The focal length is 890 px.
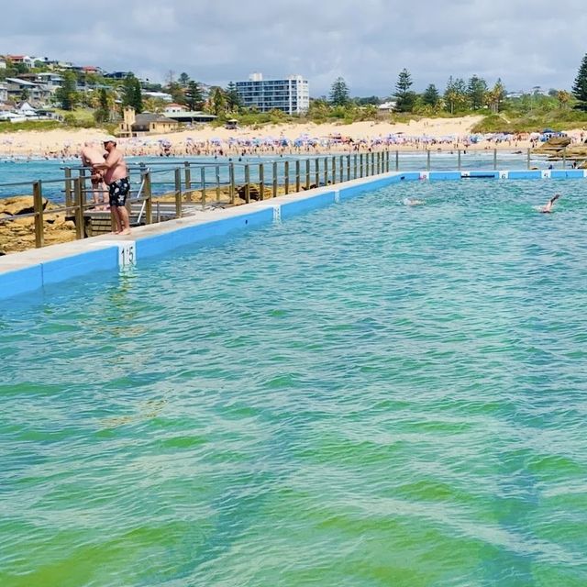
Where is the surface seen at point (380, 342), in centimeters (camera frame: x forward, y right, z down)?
(766, 75, 42)

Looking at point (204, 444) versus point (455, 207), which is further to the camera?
point (455, 207)

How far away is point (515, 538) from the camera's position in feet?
13.6

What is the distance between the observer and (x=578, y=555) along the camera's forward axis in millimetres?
3959

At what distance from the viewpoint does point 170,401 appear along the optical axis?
6117 mm

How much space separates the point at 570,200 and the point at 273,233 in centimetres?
983

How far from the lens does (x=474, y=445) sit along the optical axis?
5.28 metres

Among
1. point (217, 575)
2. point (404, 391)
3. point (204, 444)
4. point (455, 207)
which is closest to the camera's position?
point (217, 575)

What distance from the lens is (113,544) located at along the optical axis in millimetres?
4102

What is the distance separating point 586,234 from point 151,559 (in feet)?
42.0

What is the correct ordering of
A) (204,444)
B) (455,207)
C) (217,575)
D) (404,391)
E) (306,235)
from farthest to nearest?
(455,207)
(306,235)
(404,391)
(204,444)
(217,575)

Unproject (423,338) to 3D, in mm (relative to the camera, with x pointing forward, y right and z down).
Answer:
(7738, 1131, 396)

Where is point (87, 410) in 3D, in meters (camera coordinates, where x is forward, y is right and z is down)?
(5.96, -1.38, 0.78)

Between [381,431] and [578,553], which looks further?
[381,431]

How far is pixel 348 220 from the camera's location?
59.1ft

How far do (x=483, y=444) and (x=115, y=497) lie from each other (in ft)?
7.16

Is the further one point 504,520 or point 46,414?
point 46,414

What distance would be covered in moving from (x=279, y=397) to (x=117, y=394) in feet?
3.77

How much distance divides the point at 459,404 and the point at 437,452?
2.99 ft

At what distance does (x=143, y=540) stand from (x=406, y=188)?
2429 centimetres

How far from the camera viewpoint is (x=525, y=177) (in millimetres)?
31609

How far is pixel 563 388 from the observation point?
630cm

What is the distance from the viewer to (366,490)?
4680 millimetres
